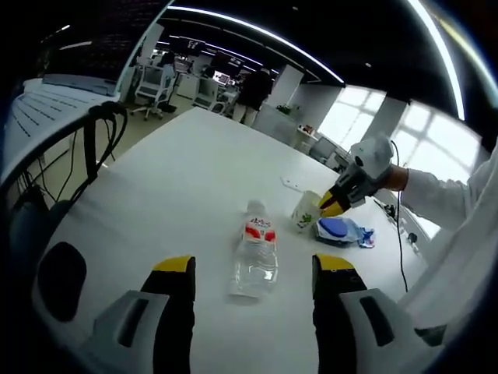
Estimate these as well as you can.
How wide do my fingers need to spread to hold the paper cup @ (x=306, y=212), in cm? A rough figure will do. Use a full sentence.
The paper cup @ (x=306, y=212) is approximately 5cm in width.
